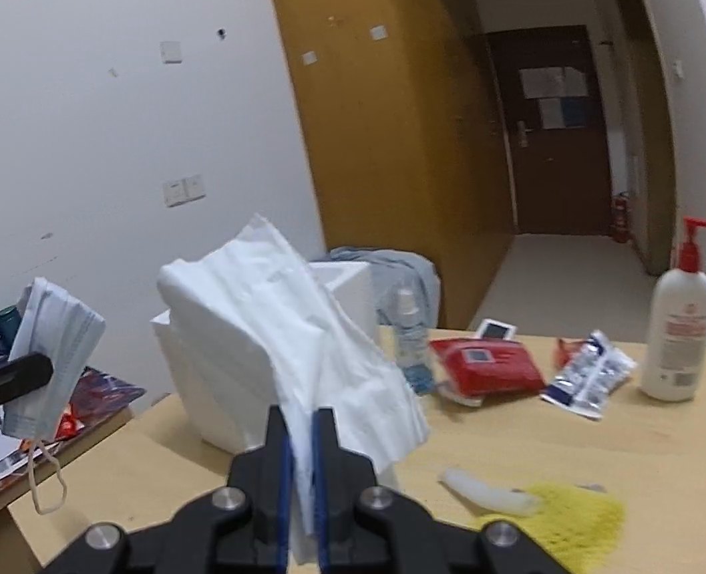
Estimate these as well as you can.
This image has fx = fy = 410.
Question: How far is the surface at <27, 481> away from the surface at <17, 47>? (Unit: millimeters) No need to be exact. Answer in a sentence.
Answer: It's about 1150 millimetres.

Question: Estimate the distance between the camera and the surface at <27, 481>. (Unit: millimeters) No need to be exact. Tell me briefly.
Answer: Looks like 378 millimetres.

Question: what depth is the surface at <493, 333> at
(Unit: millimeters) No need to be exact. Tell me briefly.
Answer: 545 millimetres.

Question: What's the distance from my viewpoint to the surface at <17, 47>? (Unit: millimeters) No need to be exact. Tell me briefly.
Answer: Roughly 717 millimetres.

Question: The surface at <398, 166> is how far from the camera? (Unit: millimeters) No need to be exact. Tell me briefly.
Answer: Approximately 1707 millimetres.

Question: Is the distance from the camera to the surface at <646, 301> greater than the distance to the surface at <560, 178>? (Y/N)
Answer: N

